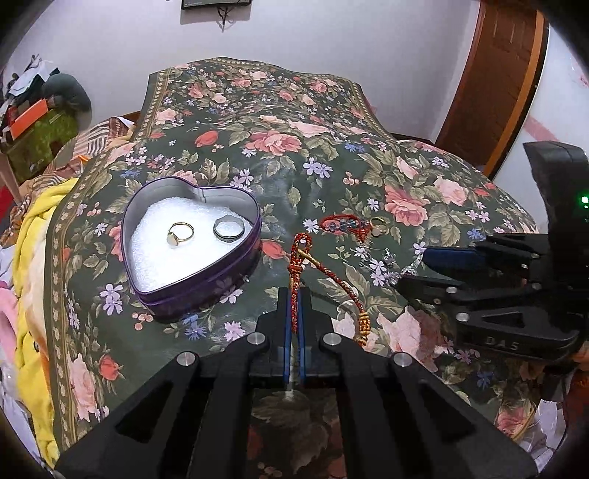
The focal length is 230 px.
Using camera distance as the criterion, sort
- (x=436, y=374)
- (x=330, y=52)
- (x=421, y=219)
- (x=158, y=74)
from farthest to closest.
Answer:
1. (x=330, y=52)
2. (x=158, y=74)
3. (x=421, y=219)
4. (x=436, y=374)

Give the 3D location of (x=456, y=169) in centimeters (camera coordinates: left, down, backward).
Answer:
(-21.5, -9.1, -23.8)

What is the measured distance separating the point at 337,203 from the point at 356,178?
40 millimetres

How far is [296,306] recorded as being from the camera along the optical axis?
0.108m

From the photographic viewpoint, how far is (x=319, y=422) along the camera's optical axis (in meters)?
0.091

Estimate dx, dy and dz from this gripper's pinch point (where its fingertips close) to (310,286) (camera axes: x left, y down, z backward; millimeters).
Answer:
(-11, -1, -22)

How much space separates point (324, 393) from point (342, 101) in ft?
2.595

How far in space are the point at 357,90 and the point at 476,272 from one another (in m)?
0.822

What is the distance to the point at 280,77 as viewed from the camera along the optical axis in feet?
1.955

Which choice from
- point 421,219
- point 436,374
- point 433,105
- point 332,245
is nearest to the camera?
point 436,374

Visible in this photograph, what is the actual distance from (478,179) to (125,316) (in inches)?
16.37

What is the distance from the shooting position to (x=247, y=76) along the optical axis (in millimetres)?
588

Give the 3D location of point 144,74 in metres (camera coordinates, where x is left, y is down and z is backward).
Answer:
(0.931, -1.002, -0.874)

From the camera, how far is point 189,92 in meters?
0.452

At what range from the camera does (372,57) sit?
3.882ft

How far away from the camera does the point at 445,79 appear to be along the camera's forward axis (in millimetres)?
1354

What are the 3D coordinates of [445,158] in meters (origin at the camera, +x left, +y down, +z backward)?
(-0.216, -0.114, -0.260)

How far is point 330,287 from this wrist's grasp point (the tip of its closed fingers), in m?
0.034

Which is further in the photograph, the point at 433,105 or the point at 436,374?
the point at 433,105

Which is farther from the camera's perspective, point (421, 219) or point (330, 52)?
point (330, 52)

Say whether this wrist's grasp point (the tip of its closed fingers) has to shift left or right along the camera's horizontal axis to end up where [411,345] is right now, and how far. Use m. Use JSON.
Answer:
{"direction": "right", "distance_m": 0.080}

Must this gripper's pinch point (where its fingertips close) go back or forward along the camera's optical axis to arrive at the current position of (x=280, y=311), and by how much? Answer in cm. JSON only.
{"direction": "back", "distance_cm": 3.4}

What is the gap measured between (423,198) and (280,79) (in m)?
0.623

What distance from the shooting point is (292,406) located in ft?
0.312

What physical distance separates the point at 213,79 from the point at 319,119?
38.3 cm

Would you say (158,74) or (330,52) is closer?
(158,74)

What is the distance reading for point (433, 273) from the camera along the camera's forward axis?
17.2cm
